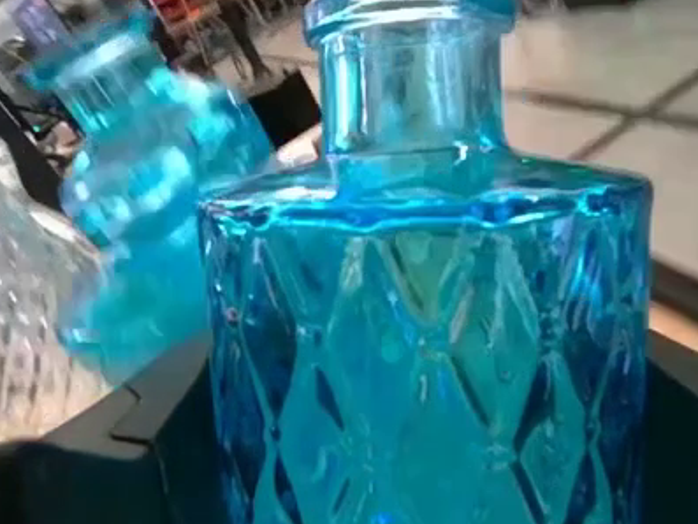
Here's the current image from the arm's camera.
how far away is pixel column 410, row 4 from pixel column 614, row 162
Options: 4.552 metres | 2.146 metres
2.146 metres
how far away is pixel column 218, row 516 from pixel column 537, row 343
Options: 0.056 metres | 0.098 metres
0.056 metres
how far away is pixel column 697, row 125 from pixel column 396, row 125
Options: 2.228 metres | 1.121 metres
2.228 metres
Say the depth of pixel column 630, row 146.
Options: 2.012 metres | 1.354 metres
2.012 metres
